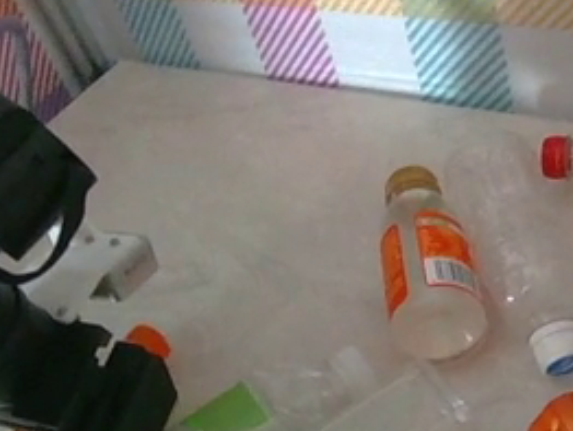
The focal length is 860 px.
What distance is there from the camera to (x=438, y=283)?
494 millimetres

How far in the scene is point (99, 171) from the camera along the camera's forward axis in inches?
32.11

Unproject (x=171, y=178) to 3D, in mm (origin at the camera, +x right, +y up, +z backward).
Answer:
(-97, 32, -773)

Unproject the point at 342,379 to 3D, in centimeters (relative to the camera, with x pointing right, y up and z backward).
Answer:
(3.3, -9.4, -49.3)

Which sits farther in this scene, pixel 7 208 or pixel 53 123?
pixel 53 123

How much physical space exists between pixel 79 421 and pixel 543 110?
1.393ft

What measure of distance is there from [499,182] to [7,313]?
0.971 ft

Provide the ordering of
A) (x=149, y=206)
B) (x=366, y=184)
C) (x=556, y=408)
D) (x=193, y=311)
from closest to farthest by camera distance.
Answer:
(x=556, y=408) → (x=193, y=311) → (x=366, y=184) → (x=149, y=206)

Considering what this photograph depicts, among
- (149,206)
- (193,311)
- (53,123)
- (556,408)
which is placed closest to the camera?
(556,408)

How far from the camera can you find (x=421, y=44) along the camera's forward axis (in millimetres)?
709

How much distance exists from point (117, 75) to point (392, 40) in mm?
345

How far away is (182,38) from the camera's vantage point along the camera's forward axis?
89.1 centimetres

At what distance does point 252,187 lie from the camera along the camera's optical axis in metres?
0.73

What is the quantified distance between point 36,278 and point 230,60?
1.500ft

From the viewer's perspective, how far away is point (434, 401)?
1.462ft

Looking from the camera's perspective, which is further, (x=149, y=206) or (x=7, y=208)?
(x=149, y=206)

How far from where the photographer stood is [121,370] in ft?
1.62

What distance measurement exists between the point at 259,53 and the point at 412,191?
1.011ft

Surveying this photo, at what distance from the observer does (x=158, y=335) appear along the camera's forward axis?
603mm

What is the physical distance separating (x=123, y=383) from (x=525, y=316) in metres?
0.23

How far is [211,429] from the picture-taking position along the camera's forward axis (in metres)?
0.48

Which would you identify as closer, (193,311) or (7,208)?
(7,208)

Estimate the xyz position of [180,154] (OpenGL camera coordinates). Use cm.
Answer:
(-9.3, 5.5, -79.7)
